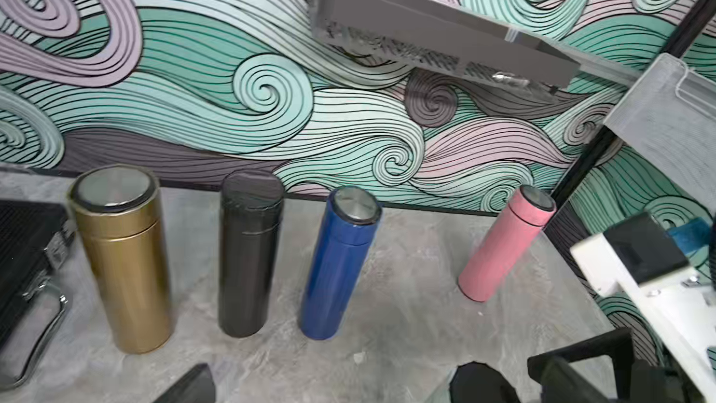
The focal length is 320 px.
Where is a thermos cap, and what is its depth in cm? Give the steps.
Pixel: (357, 208)
Opposite edges: (333, 194), (379, 217)
Apparent size = sqrt((379 - 333)**2 + (217 - 194)**2) = 51 px
Real size ~ 5.6 cm
Depth = focal length * real size / apparent size = 320 * 5.6 / 51 = 35.1 cm
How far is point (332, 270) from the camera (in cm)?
38.1
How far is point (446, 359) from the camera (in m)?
0.506
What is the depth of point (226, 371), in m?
0.405
